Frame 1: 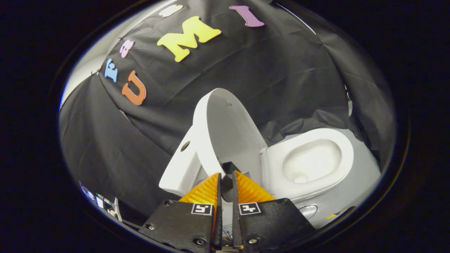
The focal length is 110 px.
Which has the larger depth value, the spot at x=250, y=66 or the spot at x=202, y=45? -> spot at x=250, y=66
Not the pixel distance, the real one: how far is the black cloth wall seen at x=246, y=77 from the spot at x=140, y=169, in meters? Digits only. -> 1.415
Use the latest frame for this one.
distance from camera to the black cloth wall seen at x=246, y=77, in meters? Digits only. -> 0.743
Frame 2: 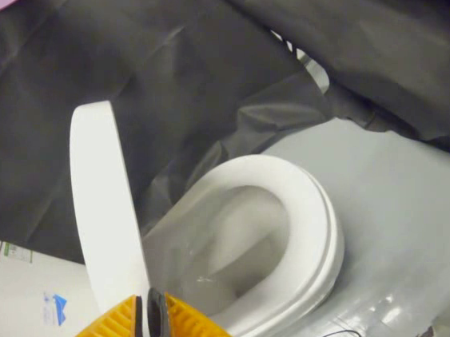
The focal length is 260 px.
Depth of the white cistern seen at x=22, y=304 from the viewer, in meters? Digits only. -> 0.277
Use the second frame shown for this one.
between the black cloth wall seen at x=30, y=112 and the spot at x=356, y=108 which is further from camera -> spot at x=356, y=108
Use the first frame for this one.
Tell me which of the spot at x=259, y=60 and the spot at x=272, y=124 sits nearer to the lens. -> spot at x=259, y=60
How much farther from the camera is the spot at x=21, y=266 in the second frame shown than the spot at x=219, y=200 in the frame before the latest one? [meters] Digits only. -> 0.272
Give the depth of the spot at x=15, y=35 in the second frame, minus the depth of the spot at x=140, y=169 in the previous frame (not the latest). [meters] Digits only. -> -0.374
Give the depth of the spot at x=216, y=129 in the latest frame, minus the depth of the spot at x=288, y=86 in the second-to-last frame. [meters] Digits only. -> 0.288
